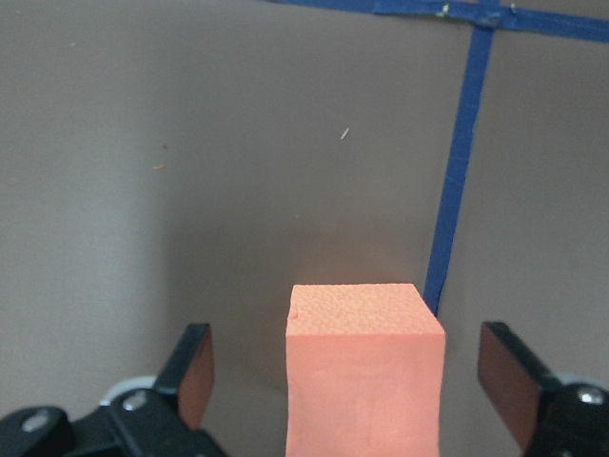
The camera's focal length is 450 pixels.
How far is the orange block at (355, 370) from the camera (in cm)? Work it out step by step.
Actual span ≈ 5.6 cm
Endpoints: (287, 370), (442, 370)
Span in pixels = 442 - 287 = 155 px
Distance from the camera = focal length × actual span / span in pixels = 450 × 5.6 / 155 = 16.3 cm
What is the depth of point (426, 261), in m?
0.217
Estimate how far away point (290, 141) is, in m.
0.207
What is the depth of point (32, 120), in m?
0.205
